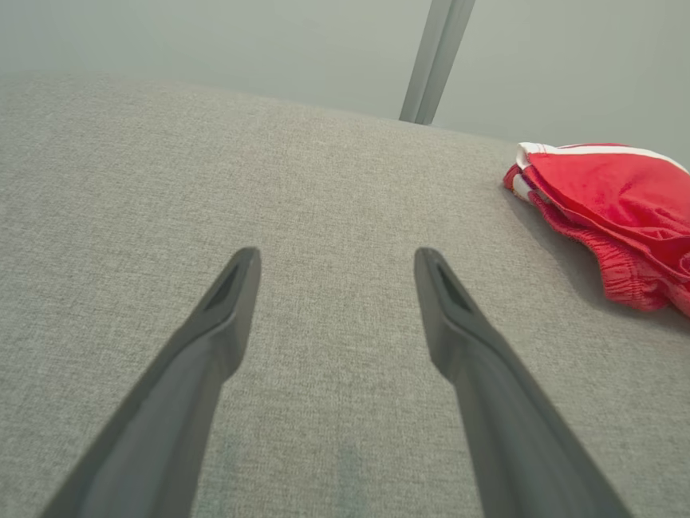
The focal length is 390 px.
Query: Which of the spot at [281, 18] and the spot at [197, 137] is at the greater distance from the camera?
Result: It would be the spot at [281, 18].
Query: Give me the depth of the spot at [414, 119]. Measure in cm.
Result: Around 75.2 cm.
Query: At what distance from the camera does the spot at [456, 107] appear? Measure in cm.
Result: The depth is 74.1 cm.
